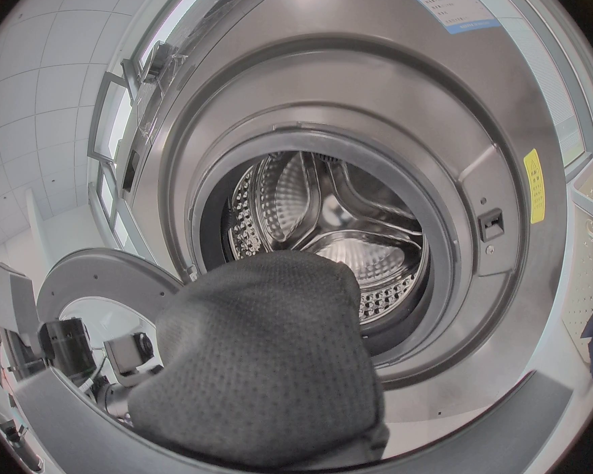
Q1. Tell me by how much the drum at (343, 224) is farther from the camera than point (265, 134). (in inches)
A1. 12.0 inches

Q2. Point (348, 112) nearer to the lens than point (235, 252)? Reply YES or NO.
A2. YES

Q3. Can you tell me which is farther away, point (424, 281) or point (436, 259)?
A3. Point (424, 281)

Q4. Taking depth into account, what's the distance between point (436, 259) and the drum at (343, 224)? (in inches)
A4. 12.6 inches

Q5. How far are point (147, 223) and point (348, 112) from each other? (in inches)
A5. 14.3 inches

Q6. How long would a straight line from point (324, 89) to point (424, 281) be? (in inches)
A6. 8.9 inches

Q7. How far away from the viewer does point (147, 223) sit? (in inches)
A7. 10.5 inches

